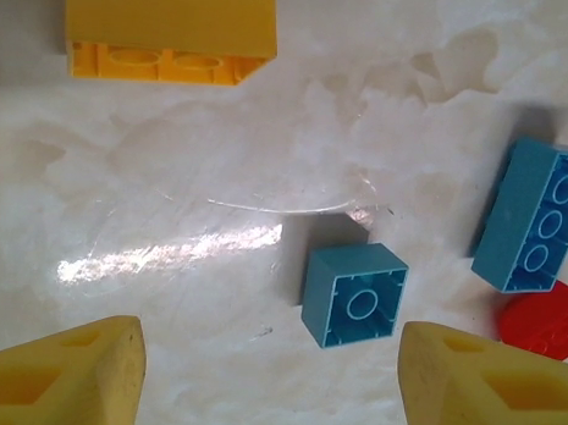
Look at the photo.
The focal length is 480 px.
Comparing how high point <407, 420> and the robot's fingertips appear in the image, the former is lower.
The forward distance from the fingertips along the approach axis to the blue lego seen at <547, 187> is 0.10m.
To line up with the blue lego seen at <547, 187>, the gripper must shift right.
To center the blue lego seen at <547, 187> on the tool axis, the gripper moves 0.11m right and 0.02m down.
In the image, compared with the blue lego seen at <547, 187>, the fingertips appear lower.
